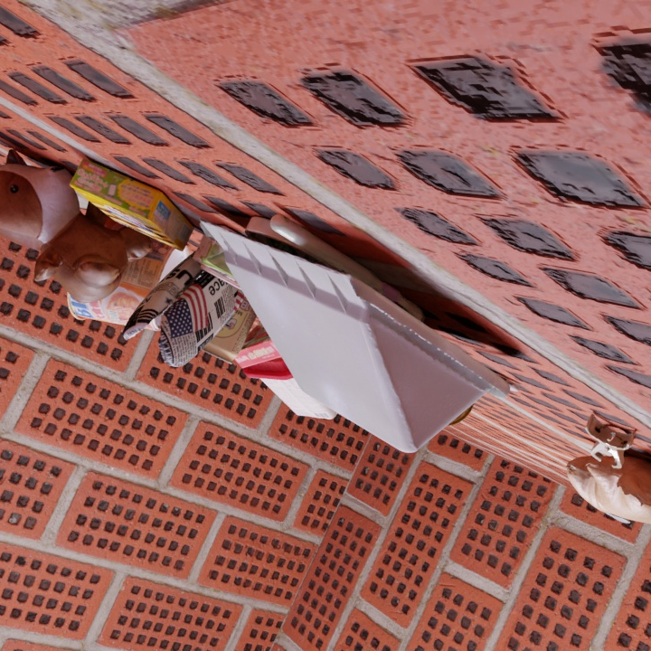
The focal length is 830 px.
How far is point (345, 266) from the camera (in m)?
0.643
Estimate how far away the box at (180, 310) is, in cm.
84.7
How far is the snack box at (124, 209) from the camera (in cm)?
83.1
